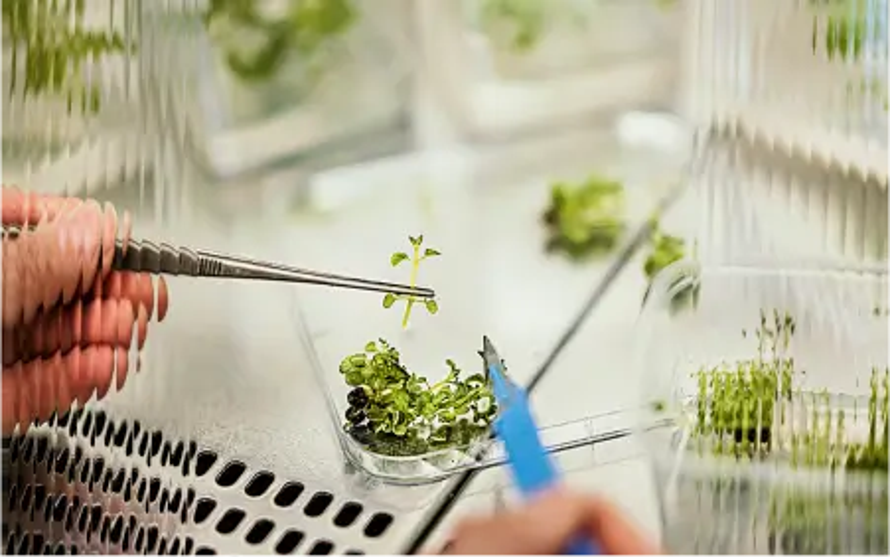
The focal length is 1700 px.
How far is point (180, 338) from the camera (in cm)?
65.1
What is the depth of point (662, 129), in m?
0.810
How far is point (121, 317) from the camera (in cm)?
62.9
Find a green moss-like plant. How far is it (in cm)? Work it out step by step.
Location: (587, 218)
Edge pixels: (549, 249), (622, 184)
Size in pixels = √((622 − 549)² + (249 − 184)²) = 98 px
Physical size ≈ 4.5 cm
Depth = focal length × physical size / size in pixels = 1700 × 4.5 / 98 = 78.1 cm
